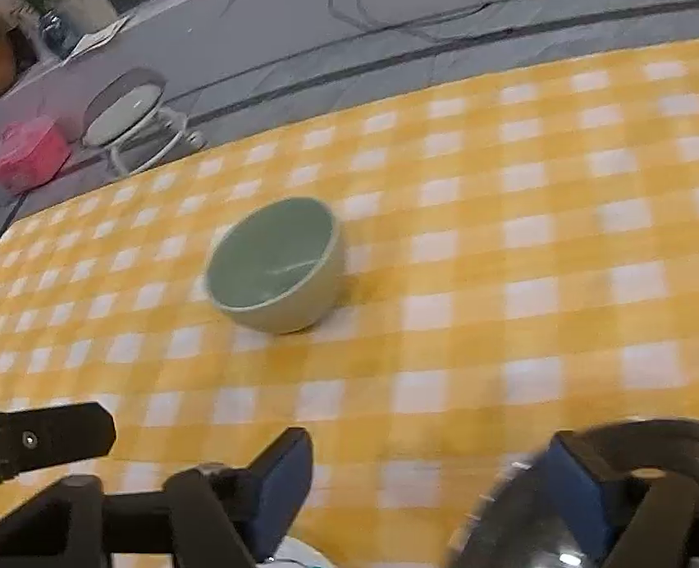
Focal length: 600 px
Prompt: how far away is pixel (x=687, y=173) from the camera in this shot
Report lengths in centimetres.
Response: 35.4 cm

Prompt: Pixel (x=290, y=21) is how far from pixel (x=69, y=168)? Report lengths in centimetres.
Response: 90.2 cm

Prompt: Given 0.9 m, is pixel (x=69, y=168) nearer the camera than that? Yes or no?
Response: no

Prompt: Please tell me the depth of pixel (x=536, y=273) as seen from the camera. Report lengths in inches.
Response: 13.9 in

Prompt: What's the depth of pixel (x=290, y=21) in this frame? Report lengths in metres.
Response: 1.630 m

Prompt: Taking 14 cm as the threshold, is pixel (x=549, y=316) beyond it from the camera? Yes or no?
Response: yes

